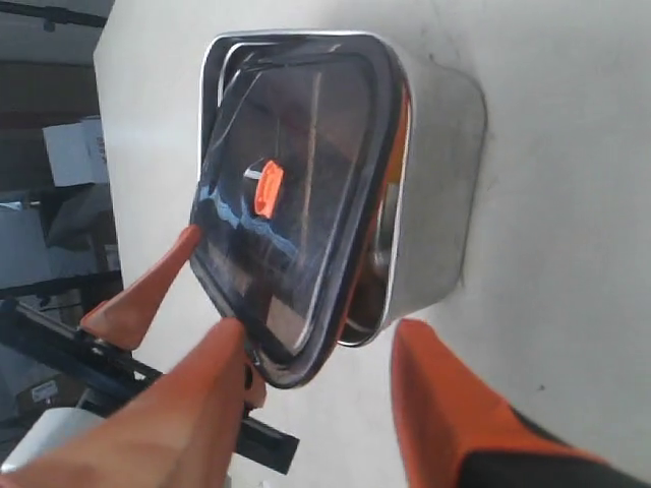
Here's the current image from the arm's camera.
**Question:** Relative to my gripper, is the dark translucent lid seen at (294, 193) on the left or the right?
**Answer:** Left

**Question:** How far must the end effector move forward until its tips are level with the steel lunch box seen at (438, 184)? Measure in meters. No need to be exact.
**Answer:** 0.12 meters

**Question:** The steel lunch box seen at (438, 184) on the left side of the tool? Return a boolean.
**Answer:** False

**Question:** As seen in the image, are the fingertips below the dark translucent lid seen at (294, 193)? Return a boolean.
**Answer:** True

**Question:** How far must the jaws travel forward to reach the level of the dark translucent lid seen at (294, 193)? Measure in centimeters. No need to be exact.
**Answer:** 12 centimeters

